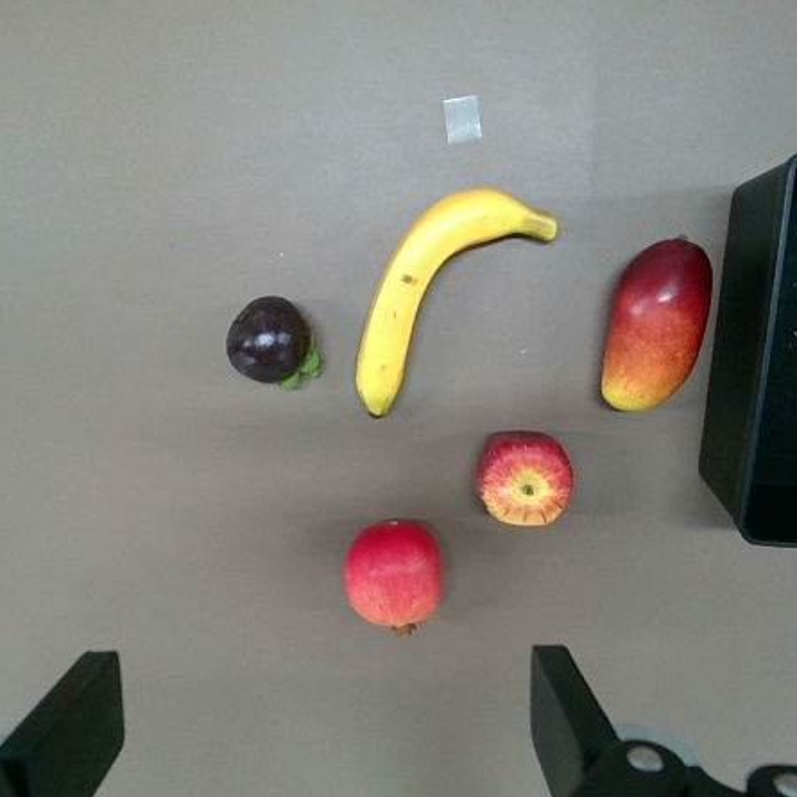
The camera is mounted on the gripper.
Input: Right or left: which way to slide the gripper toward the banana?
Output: In the photo, the banana is found to the right of the gripper.
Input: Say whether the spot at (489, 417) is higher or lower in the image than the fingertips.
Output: In the image, the spot at (489, 417) appears higher than the fingertips.
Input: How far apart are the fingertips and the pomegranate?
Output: The gap between the jaw tips and the pomegranate is about 34 cm.
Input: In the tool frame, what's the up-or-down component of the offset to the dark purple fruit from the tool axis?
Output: In the gripper's frame, the dark purple fruit sits relative to its pointing line, up or down, at 8 cm up.
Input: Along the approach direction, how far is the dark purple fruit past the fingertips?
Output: Only counting the approach direction, the dark purple fruit is forward of the fingertip plane by 32 cm.
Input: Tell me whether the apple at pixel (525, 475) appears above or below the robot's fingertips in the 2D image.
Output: In the 2D image, the apple at pixel (525, 475) is above the robot's fingertips.
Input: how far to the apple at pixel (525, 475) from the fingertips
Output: Right now, the apple at pixel (525, 475) is 33 cm from the gripper tips.
